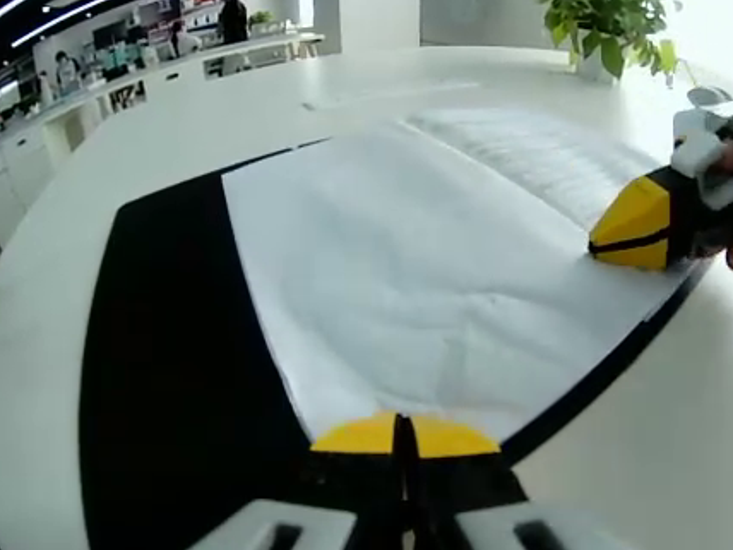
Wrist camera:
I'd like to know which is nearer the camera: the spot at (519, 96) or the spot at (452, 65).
spot at (519, 96)

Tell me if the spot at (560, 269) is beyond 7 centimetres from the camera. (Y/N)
Y

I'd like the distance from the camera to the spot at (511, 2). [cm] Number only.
215.7

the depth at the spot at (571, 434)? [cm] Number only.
11.1

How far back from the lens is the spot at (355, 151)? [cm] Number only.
29.9

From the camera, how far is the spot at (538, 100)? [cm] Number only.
45.5

